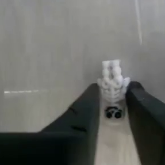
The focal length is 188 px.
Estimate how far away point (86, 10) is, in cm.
10.0
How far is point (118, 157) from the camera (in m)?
0.098
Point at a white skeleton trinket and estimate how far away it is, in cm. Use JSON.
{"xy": [112, 82], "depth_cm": 9.3}
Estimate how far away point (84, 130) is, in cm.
5.9
